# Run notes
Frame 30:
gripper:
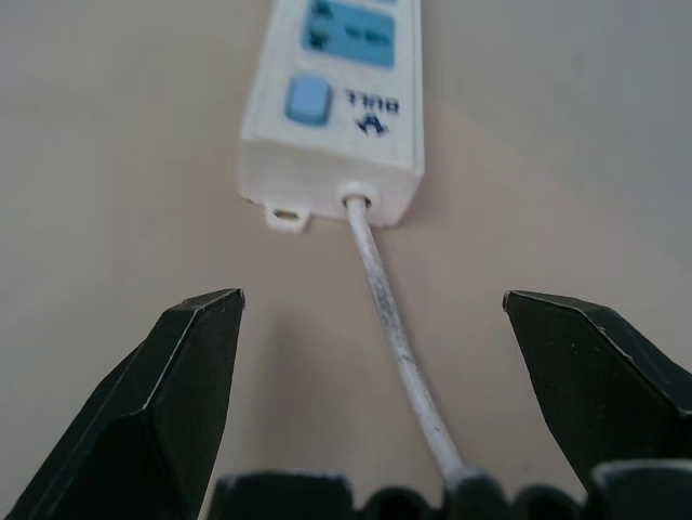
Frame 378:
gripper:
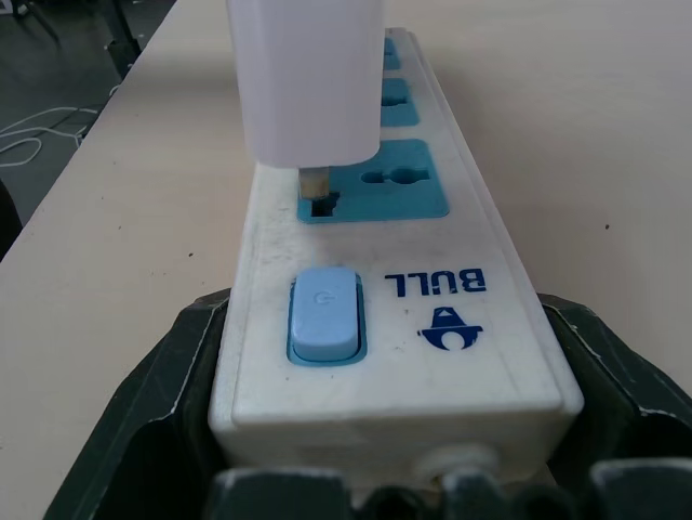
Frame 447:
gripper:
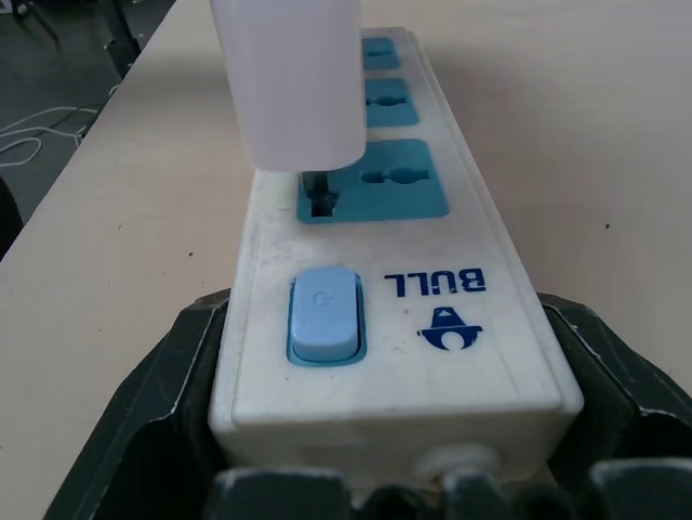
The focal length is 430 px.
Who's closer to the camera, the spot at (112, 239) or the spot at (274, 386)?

spot at (274, 386)

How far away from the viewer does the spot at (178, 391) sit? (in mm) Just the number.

60

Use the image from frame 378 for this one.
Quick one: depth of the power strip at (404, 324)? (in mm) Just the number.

70

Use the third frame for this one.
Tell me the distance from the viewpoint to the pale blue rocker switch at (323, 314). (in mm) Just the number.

68

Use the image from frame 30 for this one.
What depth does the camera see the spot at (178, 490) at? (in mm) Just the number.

64

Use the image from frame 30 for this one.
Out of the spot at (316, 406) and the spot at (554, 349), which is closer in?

spot at (554, 349)

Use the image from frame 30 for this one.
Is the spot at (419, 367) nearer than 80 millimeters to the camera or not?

No.

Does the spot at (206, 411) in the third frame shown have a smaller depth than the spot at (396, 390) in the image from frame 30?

Yes.

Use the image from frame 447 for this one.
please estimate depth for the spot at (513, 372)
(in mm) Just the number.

64

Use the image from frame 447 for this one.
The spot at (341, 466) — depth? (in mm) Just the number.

66

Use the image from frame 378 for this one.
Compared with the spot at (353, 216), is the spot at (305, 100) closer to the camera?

Yes.

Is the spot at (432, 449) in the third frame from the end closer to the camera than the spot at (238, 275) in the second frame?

No.

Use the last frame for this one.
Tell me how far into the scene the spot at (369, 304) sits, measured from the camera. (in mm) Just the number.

73

